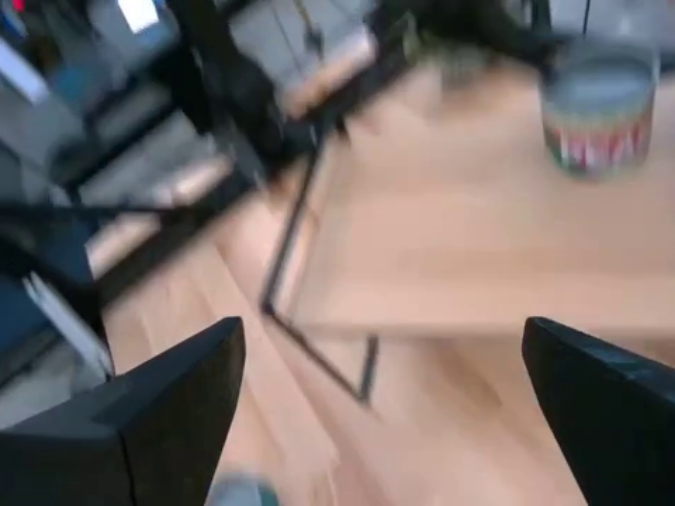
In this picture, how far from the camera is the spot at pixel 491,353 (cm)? That's 40.7 centimeters.
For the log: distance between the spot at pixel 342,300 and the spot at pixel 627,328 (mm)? roughly 176 millimeters
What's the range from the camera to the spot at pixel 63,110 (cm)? 110.0 centimeters.
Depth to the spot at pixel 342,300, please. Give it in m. 0.327 meters from the camera.
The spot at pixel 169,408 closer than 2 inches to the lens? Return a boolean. False
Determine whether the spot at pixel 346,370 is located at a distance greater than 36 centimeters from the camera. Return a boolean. True
